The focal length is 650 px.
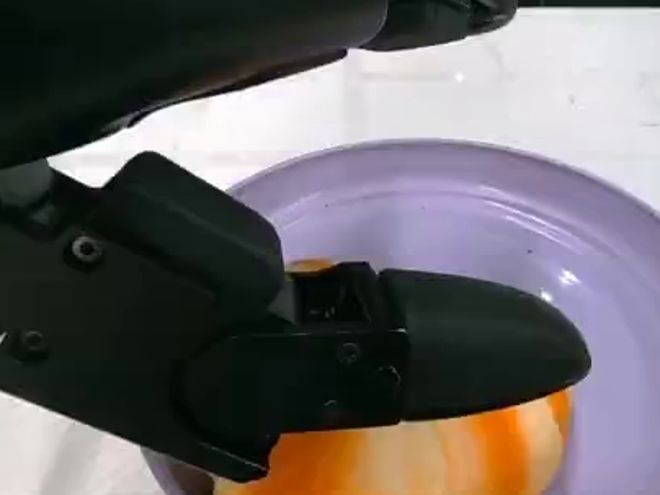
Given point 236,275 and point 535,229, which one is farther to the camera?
point 535,229

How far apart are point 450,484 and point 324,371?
0.219ft

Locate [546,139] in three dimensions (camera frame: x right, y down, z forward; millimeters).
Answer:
(116, -58, 335)

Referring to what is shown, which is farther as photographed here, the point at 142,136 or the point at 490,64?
the point at 490,64

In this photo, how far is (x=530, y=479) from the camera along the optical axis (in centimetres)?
16.0

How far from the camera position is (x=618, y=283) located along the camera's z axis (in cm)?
23.6

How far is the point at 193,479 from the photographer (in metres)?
0.17

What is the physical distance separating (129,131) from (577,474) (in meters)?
0.28

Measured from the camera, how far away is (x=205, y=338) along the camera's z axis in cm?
9.9

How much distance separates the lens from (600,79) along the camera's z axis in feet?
1.27

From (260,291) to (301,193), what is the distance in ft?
0.57

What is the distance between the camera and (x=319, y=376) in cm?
10.4

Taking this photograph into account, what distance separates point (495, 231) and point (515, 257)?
0.62 inches

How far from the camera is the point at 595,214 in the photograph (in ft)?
0.83

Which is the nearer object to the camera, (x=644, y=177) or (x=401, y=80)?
(x=644, y=177)

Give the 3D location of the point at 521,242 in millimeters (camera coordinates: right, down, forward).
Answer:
(79, -2, 260)

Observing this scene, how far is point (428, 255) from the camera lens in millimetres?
260
